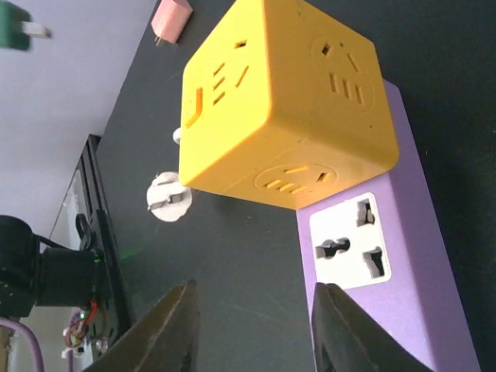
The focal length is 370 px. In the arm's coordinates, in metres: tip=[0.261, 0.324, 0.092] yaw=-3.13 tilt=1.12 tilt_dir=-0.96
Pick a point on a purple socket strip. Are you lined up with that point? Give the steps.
Purple socket strip: pixel (416, 306)
Where the gripper would land if lowered straight down: (377, 308)
Offset right in the picture ≈ 0.014 m
Offset up in the picture ≈ 0.001 m
Picture right, in the arm's axes = (cos(yaw), sin(yaw)) = (cos(-3.13), sin(-3.13)) = (-1.000, -0.012)
Picture up, in the arm's axes = (-sin(yaw), cos(yaw)) = (0.012, -1.000)
Move = offset right × picture right + offset up × picture up = 0.014 × (-1.000, -0.012) + 0.001 × (0.012, -1.000) = (-0.014, -0.001) m
Target = tip + move = (0.261, 0.324) + (-0.014, -0.001) = (0.247, 0.323) m
Length of the move = √((-0.014)² + (-0.001)²) = 0.014 m
Lined up (within 0.02 m)? 0.014 < 0.02, so yes
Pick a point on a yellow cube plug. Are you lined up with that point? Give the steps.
Yellow cube plug: pixel (288, 126)
Where the gripper would land if lowered straight down: (377, 308)
Offset right in the picture ≈ 0.014 m, ignoring height (the point only appears left of the landing spot because of the viewpoint)
Offset up in the picture ≈ 0.047 m
Picture right, in the arm's axes = (cos(yaw), sin(yaw)) = (cos(-3.13), sin(-3.13)) = (-1.000, -0.012)
Picture up, in the arm's axes = (-sin(yaw), cos(yaw)) = (0.012, -1.000)
Move = offset right × picture right + offset up × picture up = 0.014 × (-1.000, -0.012) + 0.047 × (0.012, -1.000) = (-0.013, -0.047) m
Target = tip + move = (0.261, 0.324) + (-0.013, -0.047) = (0.248, 0.277) m
Length of the move = √((-0.013)² + (-0.047)²) = 0.049 m
Lined up (within 0.02 m)? 0.049 ≥ 0.02, so no
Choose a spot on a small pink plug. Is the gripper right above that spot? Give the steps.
Small pink plug: pixel (169, 19)
Where the gripper would land if lowered straight down: (377, 308)
Offset right in the picture ≈ -0.213 m
Offset up in the picture ≈ 0.301 m
Picture right, in the arm's axes = (cos(yaw), sin(yaw)) = (cos(-3.13), sin(-3.13)) = (-1.000, -0.012)
Picture up, in the arm's axes = (-sin(yaw), cos(yaw)) = (0.012, -1.000)
Move = offset right × picture right + offset up × picture up = -0.213 × (-1.000, -0.012) + 0.301 × (0.012, -1.000) = (0.217, -0.298) m
Target = tip + move = (0.261, 0.324) + (0.217, -0.298) = (0.478, 0.026) m
Length of the move = √(0.217² + (-0.298)²) = 0.369 m
Lined up (within 0.02 m)? 0.369 ≥ 0.02, so no
